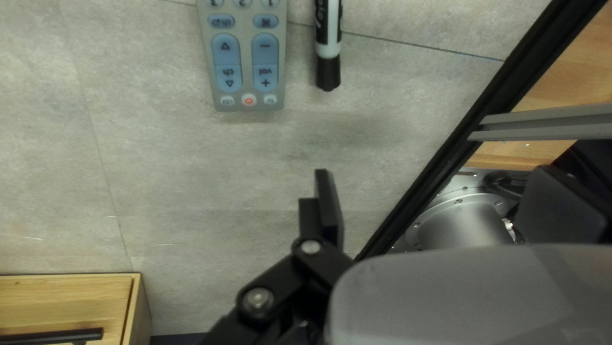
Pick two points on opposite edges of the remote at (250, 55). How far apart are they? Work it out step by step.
Physical size ~ 4.6 cm
Endpoints: (206, 55), (285, 55)
Size in the image = 285 - 206 = 79 px
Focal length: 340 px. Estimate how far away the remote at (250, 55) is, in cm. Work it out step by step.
Depth = focal length * physical size / size in the image = 340 * 4.6 / 79 = 19.8 cm
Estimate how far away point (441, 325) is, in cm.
6.6
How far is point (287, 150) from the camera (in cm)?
30.0
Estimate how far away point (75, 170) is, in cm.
28.6
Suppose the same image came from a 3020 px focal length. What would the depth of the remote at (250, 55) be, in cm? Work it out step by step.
Depth = focal length * physical size / size in the image = 3020 * 4.6 / 79 = 175.8 cm
